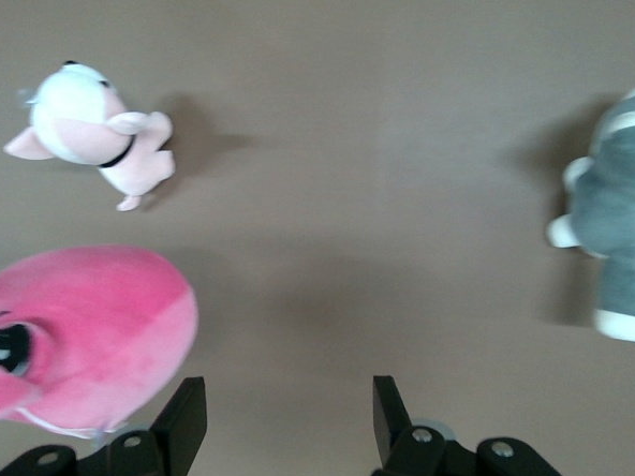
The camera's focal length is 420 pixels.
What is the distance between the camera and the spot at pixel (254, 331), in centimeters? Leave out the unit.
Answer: 63.0
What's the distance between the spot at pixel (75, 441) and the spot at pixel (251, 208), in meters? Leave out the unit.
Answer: 0.537
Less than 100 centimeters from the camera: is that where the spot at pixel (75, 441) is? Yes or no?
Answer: yes
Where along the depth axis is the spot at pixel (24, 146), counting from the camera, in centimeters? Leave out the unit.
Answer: 49.1
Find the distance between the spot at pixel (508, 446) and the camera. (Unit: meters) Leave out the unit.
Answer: 0.102
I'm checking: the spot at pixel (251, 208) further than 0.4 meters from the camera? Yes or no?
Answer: yes
